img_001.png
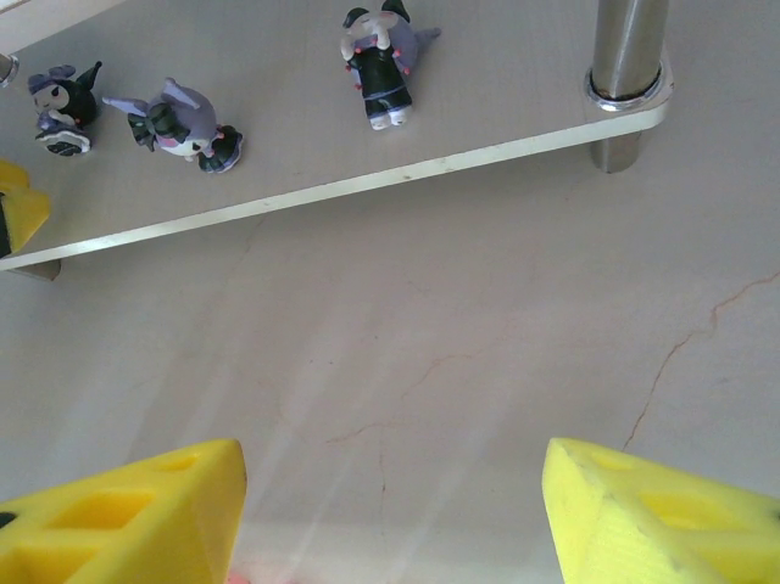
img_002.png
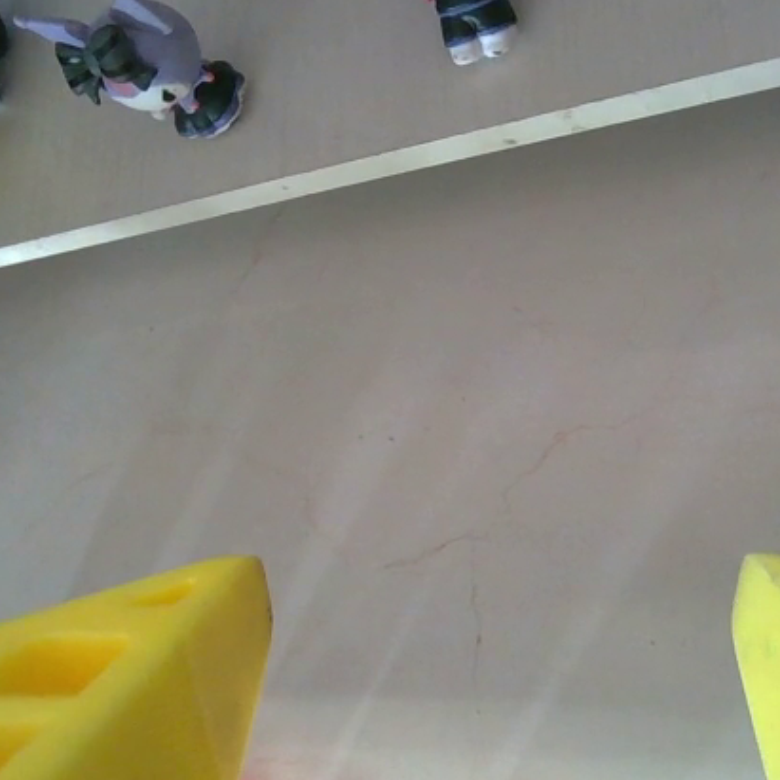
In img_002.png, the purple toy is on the left.
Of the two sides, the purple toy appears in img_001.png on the left.
